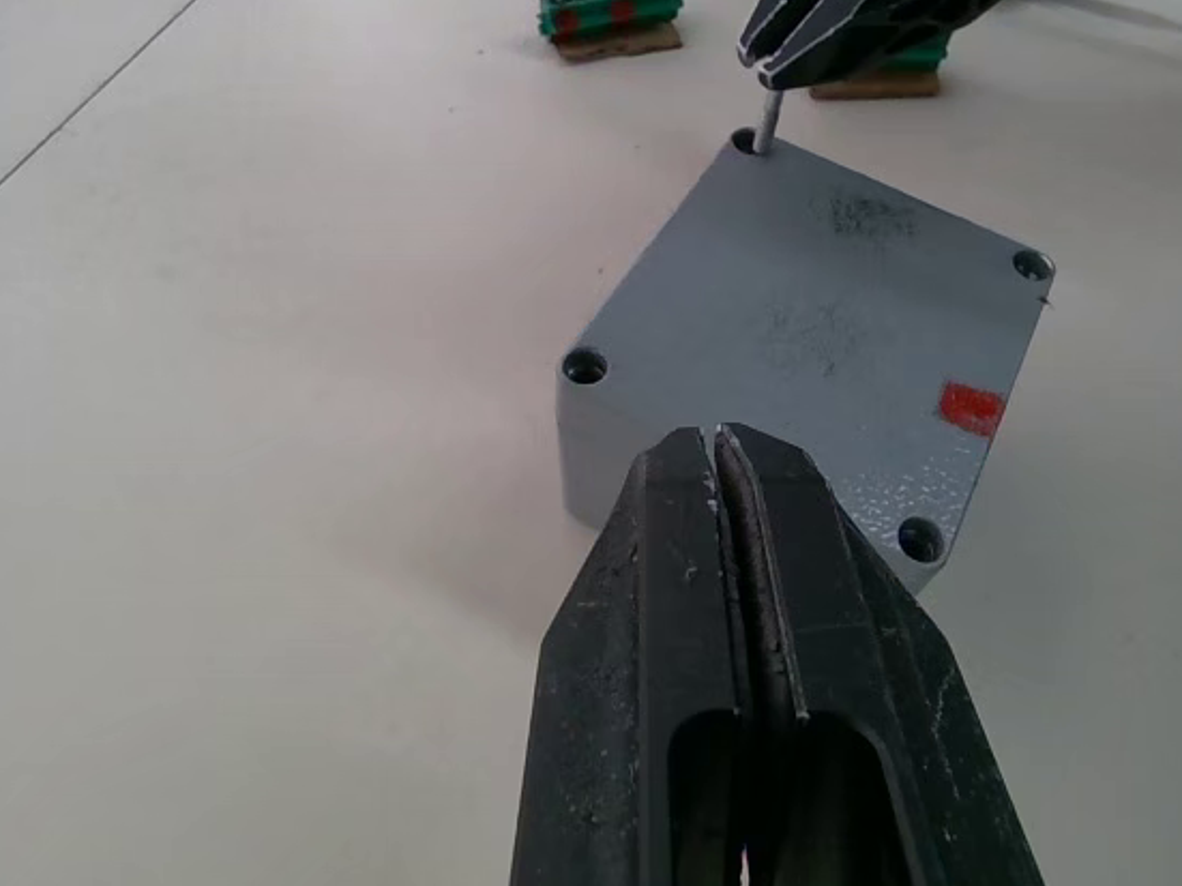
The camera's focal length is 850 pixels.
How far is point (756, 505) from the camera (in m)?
0.075
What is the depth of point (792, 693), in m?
0.058
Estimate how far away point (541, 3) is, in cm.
26.5
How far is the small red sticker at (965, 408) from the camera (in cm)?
15.3
